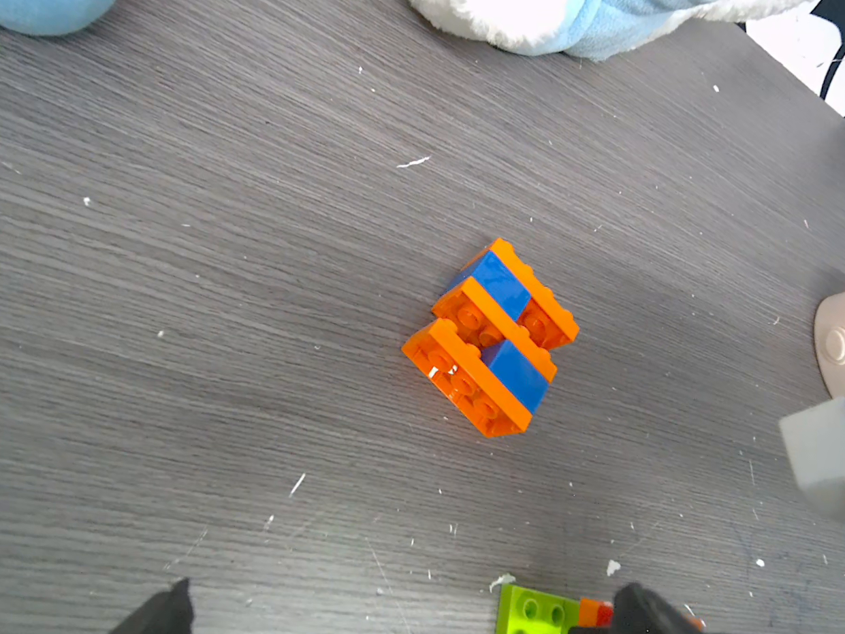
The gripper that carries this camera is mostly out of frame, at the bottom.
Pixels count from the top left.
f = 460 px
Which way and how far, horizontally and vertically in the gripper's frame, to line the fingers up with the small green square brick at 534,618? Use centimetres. 6.8 cm to the right / 10.9 cm down
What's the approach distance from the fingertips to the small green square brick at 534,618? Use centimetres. 7.9 cm
